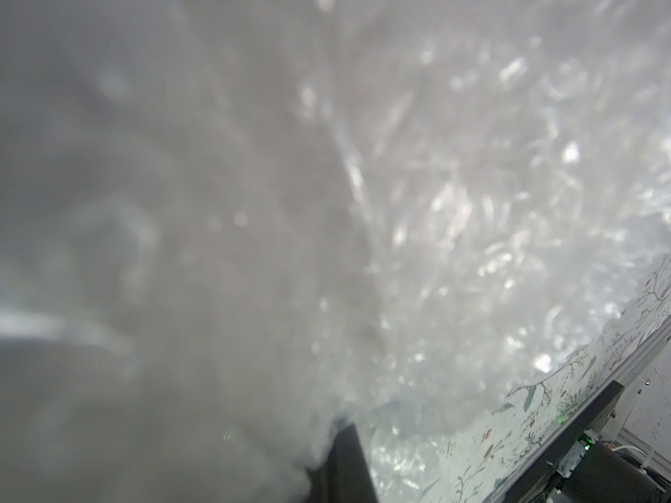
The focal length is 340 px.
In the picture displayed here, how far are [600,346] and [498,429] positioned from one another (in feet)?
0.430

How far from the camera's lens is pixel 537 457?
29.9 cm

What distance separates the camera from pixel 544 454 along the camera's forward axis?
303 mm

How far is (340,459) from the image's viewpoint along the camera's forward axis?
0.244ft

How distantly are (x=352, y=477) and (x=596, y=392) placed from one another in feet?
1.251

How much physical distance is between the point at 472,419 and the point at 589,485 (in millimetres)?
278

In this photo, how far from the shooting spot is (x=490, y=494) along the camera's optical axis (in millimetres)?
265

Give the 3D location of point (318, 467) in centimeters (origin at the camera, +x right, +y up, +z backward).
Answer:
(-0.4, -4.2, -7.3)

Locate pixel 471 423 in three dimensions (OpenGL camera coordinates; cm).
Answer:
(6.8, -8.0, -17.1)

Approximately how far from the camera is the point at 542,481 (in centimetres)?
30.7

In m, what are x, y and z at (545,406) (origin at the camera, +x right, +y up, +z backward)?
(0.157, -0.108, -0.255)

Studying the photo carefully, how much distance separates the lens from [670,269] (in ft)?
1.026

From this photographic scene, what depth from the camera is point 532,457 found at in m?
0.293

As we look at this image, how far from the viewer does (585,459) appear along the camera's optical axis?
32.9cm

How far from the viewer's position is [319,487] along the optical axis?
0.068m
